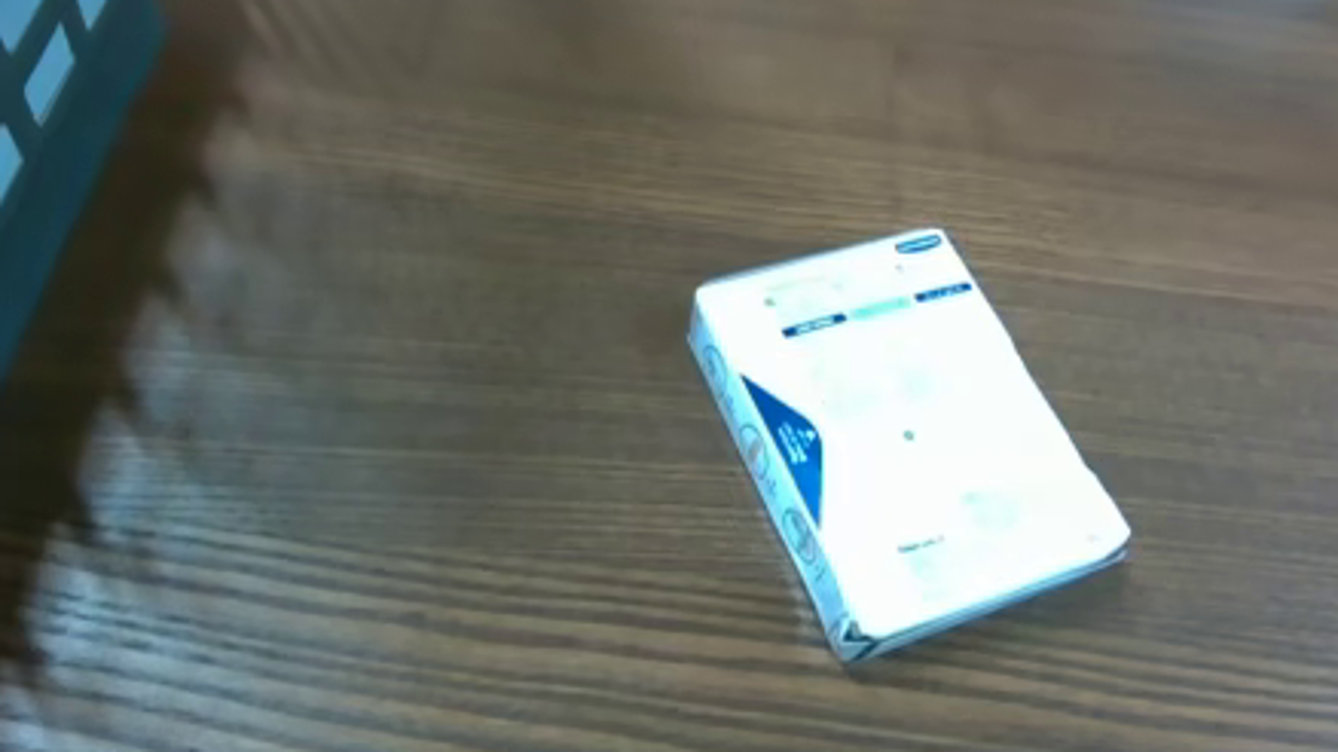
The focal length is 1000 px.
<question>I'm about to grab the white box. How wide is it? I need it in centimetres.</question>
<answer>8.0</answer>
